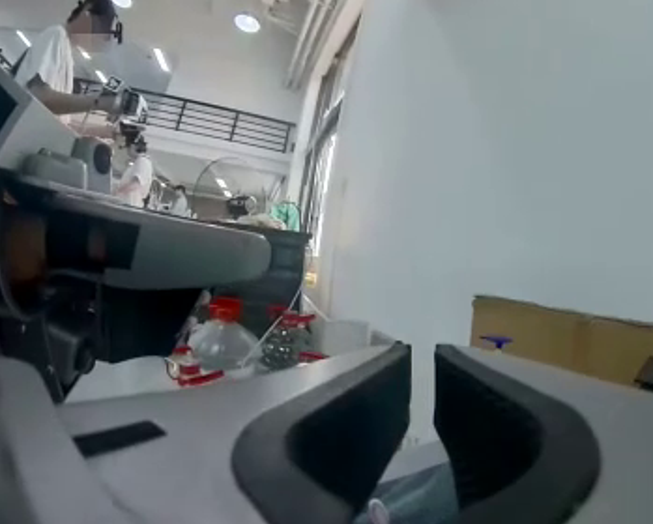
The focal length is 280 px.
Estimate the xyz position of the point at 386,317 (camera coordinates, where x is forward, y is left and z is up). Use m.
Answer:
(1.098, -0.224, -0.219)

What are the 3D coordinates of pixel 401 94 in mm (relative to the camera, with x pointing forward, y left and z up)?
(1161, -323, 797)

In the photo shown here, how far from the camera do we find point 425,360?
2.732ft

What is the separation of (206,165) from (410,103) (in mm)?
6137

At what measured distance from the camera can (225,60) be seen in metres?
5.45

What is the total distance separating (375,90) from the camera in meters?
1.52

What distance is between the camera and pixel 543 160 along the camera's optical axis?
450 mm

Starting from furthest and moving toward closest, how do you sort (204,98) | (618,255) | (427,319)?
(204,98) → (427,319) → (618,255)

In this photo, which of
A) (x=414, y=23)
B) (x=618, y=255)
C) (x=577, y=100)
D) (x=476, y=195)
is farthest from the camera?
(x=414, y=23)

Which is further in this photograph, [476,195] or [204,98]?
[204,98]

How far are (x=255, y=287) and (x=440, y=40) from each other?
4.392ft

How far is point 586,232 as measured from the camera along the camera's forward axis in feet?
1.19

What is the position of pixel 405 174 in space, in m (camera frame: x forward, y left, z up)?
(1.050, -0.302, 0.342)

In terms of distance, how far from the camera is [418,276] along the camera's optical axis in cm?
90.6

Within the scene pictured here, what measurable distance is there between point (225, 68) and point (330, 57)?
98.89 inches

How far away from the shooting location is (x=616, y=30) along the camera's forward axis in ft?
0.77

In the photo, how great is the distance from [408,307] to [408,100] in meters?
0.89

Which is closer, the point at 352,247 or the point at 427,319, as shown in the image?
the point at 427,319

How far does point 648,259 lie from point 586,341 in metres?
0.17

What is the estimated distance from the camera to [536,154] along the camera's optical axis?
46.9cm

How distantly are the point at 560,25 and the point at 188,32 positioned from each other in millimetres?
7205

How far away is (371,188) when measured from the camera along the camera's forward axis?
137.8cm

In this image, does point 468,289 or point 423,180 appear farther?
point 423,180
